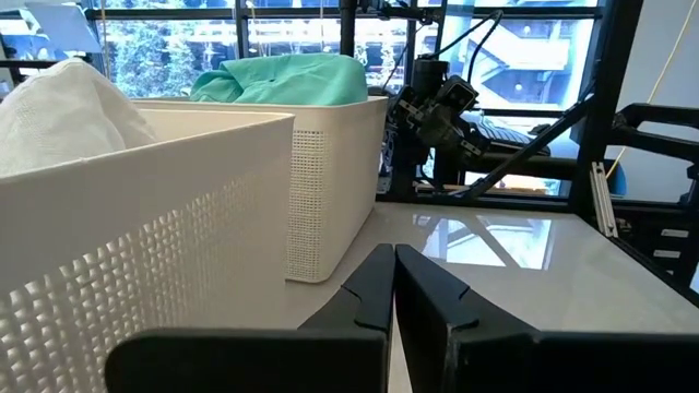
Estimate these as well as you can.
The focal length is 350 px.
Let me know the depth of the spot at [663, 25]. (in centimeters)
229.6 centimeters
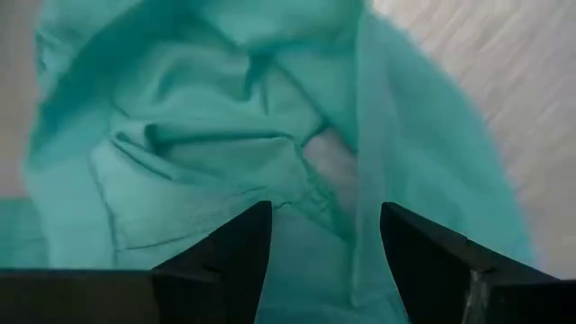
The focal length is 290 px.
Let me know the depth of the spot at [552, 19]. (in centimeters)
17.4 centimeters
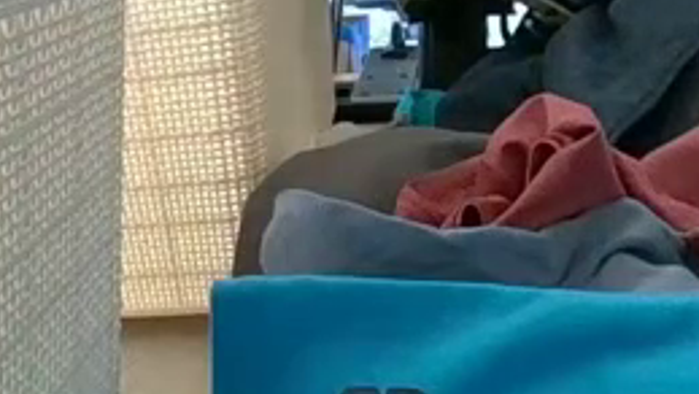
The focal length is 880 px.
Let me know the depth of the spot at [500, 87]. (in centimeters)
53.7 centimeters
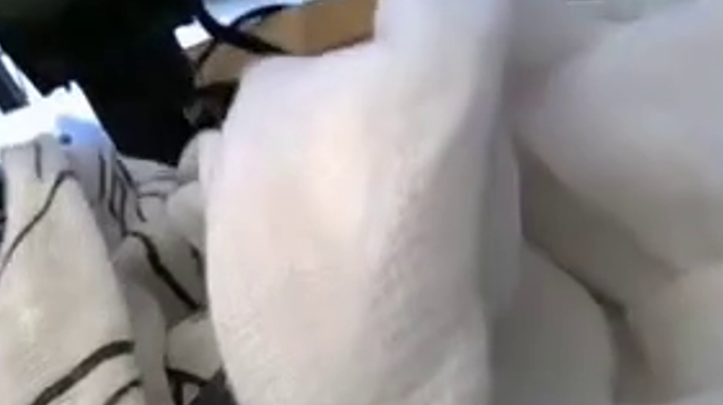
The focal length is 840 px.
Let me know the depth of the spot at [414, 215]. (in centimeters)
7.9 centimeters
